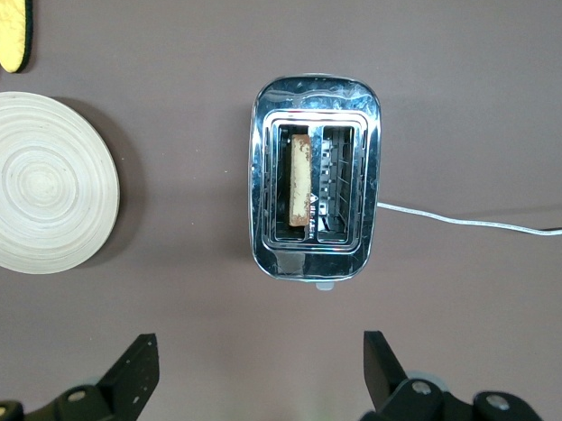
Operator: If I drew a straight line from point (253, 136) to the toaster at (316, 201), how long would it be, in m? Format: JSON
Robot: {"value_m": 0.107}
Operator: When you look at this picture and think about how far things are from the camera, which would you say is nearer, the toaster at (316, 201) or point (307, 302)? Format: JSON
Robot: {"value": "toaster at (316, 201)"}
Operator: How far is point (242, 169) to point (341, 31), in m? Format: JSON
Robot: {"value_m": 0.271}
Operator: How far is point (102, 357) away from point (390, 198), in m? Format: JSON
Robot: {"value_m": 0.616}
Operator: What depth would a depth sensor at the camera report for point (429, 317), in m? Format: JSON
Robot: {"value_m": 0.631}
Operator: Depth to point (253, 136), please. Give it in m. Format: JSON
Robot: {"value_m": 0.410}
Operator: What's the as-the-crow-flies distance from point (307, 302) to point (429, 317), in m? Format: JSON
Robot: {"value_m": 0.226}
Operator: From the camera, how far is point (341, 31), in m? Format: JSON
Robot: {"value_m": 0.547}
